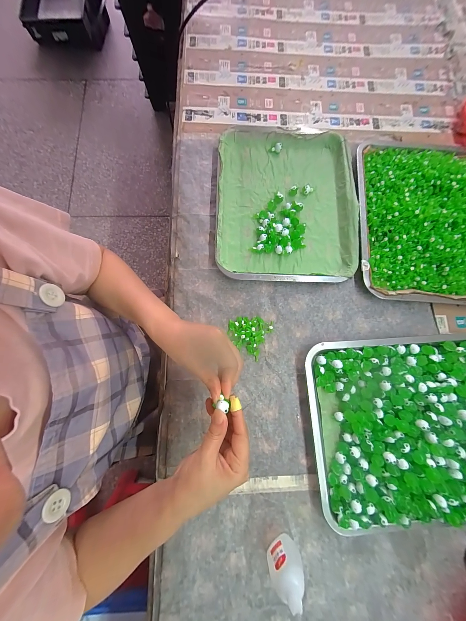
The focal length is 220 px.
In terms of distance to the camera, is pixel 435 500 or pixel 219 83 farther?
pixel 219 83

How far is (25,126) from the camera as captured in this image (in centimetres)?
130.2

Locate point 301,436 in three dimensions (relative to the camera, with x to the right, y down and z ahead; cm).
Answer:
(10.7, 19.5, 34.1)

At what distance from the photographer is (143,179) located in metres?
1.24

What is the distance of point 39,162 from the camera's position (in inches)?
49.03

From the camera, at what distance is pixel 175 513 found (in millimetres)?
220

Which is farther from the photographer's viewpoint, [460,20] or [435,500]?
[460,20]

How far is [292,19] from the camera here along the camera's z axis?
49.6 centimetres

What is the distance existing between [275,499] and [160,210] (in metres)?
1.29

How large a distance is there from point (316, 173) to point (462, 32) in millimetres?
485

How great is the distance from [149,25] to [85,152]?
0.67 metres

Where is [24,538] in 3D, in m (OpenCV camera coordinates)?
(-0.171, 0.187, 0.181)

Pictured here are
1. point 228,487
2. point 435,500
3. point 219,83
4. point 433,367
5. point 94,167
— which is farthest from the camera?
point 94,167

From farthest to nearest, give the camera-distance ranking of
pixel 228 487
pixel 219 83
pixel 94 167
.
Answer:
pixel 94 167, pixel 219 83, pixel 228 487

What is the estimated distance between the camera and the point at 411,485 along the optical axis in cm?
28.8

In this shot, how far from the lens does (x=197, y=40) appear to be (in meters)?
0.48

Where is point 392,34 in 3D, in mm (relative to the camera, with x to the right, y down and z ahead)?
(350, -605, 483)

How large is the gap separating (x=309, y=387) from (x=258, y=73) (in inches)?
24.99

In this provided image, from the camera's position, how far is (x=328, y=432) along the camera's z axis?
340 millimetres

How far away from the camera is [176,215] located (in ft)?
1.33

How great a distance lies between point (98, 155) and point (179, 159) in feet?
4.09

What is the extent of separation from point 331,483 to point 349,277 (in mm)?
314
